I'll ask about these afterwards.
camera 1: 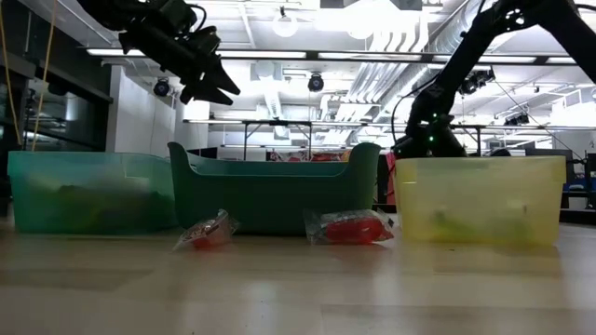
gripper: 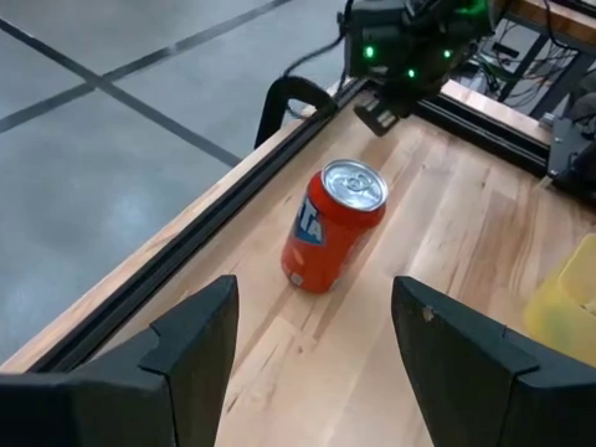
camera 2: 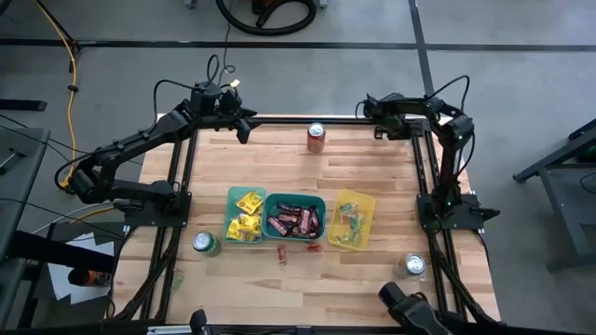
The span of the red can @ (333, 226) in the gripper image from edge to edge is 5.4 cm.
